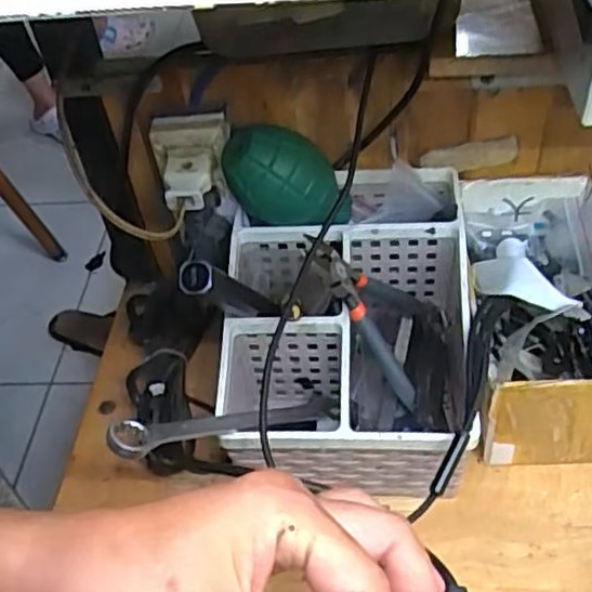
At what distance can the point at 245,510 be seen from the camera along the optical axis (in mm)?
234

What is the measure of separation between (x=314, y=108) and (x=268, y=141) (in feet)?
0.15

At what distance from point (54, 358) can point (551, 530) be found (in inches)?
49.87

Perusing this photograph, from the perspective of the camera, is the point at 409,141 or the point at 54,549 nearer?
the point at 54,549

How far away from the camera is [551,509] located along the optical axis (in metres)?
0.43

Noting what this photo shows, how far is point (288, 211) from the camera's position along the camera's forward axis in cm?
45.3

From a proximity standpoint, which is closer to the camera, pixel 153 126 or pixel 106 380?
pixel 153 126

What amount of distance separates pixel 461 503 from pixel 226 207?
9.84 inches

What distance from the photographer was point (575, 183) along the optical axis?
0.48 meters

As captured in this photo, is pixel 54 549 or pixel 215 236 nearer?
pixel 54 549

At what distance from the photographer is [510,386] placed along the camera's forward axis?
0.38 metres

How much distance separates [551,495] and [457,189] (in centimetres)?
20.4

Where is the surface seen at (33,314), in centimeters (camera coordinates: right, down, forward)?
(-58.0, 4.1, 157.1)

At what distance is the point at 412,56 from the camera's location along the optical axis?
0.42 metres

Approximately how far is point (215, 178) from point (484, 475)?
260 millimetres

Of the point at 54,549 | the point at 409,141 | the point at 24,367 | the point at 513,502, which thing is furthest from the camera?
the point at 24,367

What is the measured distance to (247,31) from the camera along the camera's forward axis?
0.42m

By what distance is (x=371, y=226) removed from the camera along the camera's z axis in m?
0.46

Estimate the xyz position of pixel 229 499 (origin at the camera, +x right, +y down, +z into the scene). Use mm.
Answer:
(-22, 68, 237)

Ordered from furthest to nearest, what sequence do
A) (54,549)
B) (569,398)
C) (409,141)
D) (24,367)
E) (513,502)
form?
(24,367) → (409,141) → (513,502) → (569,398) → (54,549)

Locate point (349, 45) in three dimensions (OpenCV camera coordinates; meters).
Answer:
(0.030, -0.142, 0.406)

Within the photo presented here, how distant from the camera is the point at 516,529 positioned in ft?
1.39

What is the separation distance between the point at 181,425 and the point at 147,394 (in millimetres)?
105
